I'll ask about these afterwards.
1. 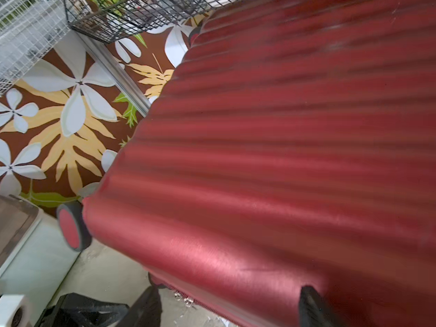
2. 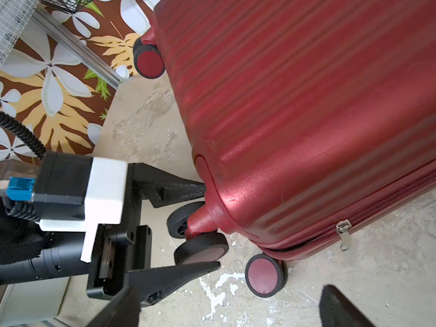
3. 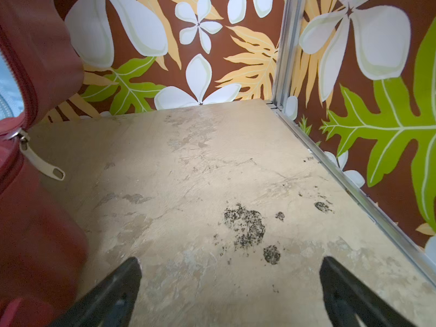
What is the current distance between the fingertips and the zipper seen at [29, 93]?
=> about 6.9 in
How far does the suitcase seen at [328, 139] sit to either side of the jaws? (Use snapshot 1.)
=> right: 2.3 in
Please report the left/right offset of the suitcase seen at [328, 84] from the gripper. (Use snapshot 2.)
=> right: 2.9 in
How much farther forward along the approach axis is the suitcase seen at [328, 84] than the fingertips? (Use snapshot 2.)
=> about 4.6 in
